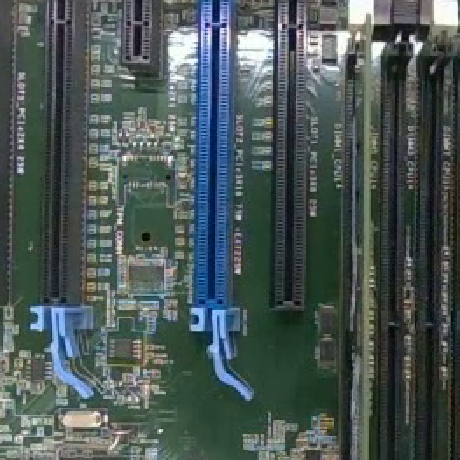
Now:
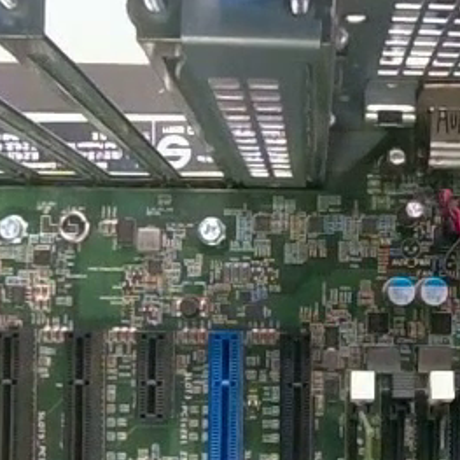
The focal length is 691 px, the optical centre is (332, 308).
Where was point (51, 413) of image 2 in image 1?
[32, 75]
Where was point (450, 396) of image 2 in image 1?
[454, 25]
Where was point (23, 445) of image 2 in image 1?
[1, 105]
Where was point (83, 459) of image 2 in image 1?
[64, 117]
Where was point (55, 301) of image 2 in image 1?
out of view
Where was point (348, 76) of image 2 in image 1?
out of view
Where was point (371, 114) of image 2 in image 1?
out of view
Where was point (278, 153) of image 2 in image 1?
out of view
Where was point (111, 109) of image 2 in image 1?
out of view
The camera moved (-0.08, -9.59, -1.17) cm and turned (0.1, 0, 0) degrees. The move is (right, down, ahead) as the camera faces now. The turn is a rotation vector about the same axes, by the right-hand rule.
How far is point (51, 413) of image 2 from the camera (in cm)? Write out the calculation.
Match in image 1: (32, 75)
Lens distortion: small
With the camera's turn undone = (32, 75) rotated by (-0.1, 0, 0) degrees = (32, 76)
Parallax in y = 76 - 413 = -337 px
Pixels from centre = 76 - 308 = -232 px
Depth = (focal length * move down - pixels from centre * move ahead) / parallax = (691 * (-9.59) - (-232) * (-1.17)) / (-337) = (-6626.69 - 271.44) / (-337) = -6898.13 / (-337) = 20.5 cm
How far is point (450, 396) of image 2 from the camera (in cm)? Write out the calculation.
Match in image 1: (454, 25)
Lens distortion: small
With the camera's turn undone = (454, 25) rotated by (-0.1, 0, 0) degrees = (454, 26)
Parallax in y = 26 - 396 = -370 px
Pixels from centre = 26 - 308 = -282 px
Depth = (focal length * move down - pixels from centre * move ahead) / parallax = (691 * (-9.59) - (-282) * (-1.17)) / (-370) = (-6626.69 - 329.94) / (-370) = -6956.63 / (-370) = 18.8 cm
